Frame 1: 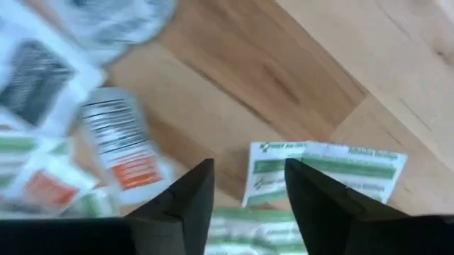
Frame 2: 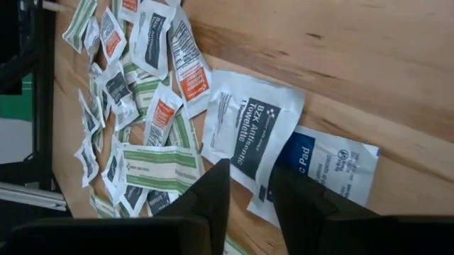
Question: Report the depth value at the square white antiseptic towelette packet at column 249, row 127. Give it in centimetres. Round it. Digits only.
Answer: 12

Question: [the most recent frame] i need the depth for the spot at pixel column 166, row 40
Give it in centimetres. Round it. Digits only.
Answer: 16

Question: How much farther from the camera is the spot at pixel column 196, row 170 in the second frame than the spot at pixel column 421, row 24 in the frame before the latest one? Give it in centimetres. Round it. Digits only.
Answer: 4

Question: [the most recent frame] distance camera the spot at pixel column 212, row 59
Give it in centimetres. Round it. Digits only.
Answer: 13

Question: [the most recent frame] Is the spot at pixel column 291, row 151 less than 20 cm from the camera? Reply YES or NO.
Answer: YES.

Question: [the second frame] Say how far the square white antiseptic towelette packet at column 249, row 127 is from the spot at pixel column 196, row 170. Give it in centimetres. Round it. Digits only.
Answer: 5

